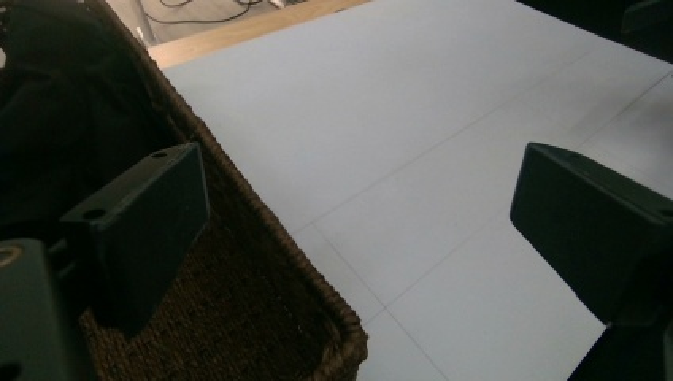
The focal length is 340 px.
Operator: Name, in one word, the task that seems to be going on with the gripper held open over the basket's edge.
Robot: Picking
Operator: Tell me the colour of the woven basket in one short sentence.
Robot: The woven basket is brown.
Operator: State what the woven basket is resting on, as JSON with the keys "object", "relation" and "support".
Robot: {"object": "woven basket", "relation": "on", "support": "white table"}
Operator: Give me the range from the camera to the white table seen at x=413, y=119. I need it in m. A rough figure will do. Format: JSON
Robot: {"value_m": 0.38}
Operator: From this vantage point, how far off is pixel x=518, y=330 in m? A rough figure will do. Format: JSON
Robot: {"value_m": 0.24}
Operator: Where along the depth axis is pixel x=257, y=50, counting from the camera in m? A rough figure will do. Format: JSON
Robot: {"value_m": 0.46}
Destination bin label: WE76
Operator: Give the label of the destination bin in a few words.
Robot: Bin label WE76
